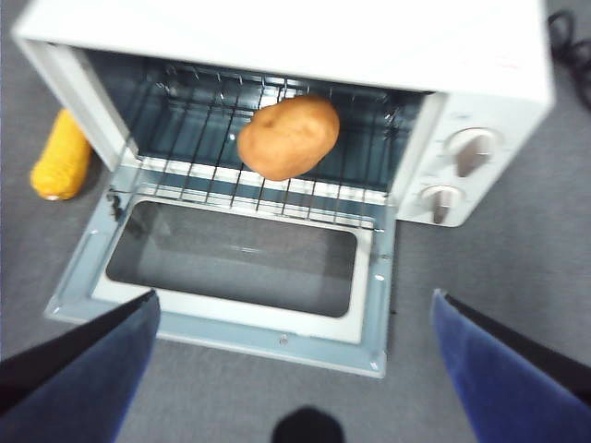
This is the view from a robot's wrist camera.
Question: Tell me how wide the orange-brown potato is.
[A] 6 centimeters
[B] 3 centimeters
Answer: [A]

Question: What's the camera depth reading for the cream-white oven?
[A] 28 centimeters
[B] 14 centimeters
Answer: [A]

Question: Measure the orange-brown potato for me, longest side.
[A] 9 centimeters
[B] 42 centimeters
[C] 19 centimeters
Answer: [A]

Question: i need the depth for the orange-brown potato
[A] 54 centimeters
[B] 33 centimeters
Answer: [B]

